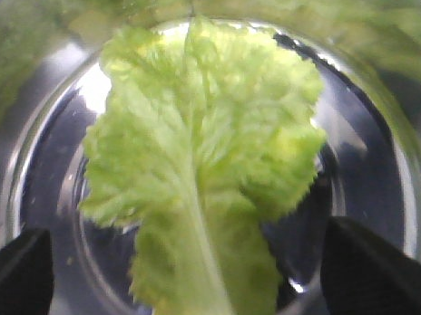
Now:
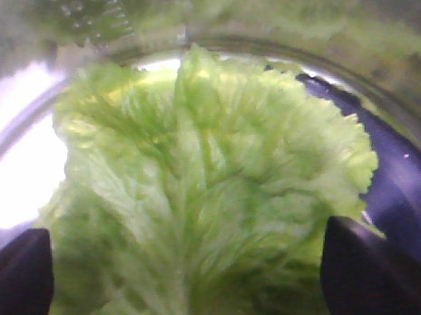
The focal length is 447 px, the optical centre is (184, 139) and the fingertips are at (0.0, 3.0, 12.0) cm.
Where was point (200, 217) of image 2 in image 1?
[202, 125]
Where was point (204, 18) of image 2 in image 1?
out of view
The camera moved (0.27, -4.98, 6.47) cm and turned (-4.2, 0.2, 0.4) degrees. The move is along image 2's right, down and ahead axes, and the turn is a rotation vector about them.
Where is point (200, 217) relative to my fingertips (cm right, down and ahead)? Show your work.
Same point in image 1: (202, 125)
Lens distortion: small
Corrected for the turn = (202, 125) rotated by (4.2, -0.2, -0.4) degrees = (200, 92)
Shift in y = 92 − 217 = -125 px
Pixels from centre = 92 − 139 = -47 px
Depth = (focal length × move down − pixels from centre × move ahead) / shift = (447 × (-4.98) − (-47) × 6.47) / (-125) = (-2226.06 − (-304.09)) / (-125) = -1921.97 / (-125) = 15.4 cm
Right of the camera = (x − centre x) × depth / focal length = (200 − 184) × 15.4 / 447 = 0.6 cm
Down from the camera = (y − centre y) × depth / focal length = (217 − 139) × 15.4 / 447 = 2.7 cm
Offset = (right, down, depth) − fingertips = (0.6, 2.7, 15.4) − (0.0, 3.0, 12.0) = (0.6, -0.3, 3.4) cm
Would the fingertips close on that exact spot? no
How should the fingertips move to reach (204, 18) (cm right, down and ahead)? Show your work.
Same point in image 1: out of view, so can't triangulate
Depth ≈ 16.1 cm
Right of the camera = (x − centre x) × depth / focal length = (204 − 184) × 16.1 / 447 = 0.7 cm
Down from the camera = (y − centre y) × depth / focal length = (18 − 139) × 16.1 / 447 = -4.4 cm
Offset = (right, down, depth) − fingertips = (0.7, -4.4, 16.1) − (0.0, 3.0, 12.0) = (0.7, -7.4, 4.1) cm
Would the fingertips close on that exact spot? no
